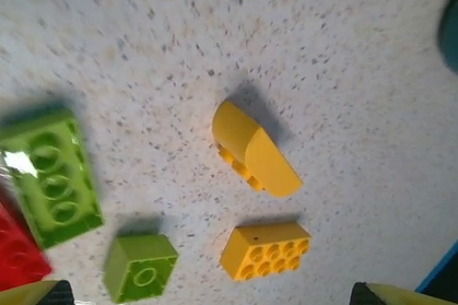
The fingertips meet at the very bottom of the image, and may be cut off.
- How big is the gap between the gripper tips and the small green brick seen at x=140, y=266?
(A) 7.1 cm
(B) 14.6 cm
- (B) 14.6 cm
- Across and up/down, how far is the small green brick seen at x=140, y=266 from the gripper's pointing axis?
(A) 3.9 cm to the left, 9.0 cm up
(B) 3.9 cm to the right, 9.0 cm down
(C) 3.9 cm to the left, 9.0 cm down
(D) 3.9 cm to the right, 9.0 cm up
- (C) 3.9 cm to the left, 9.0 cm down
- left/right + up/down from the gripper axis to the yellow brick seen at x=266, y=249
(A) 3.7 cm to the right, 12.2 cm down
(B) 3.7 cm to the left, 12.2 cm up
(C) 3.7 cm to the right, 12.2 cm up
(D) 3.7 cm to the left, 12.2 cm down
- (A) 3.7 cm to the right, 12.2 cm down
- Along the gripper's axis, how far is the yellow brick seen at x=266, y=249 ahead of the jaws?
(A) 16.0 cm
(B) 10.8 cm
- (A) 16.0 cm
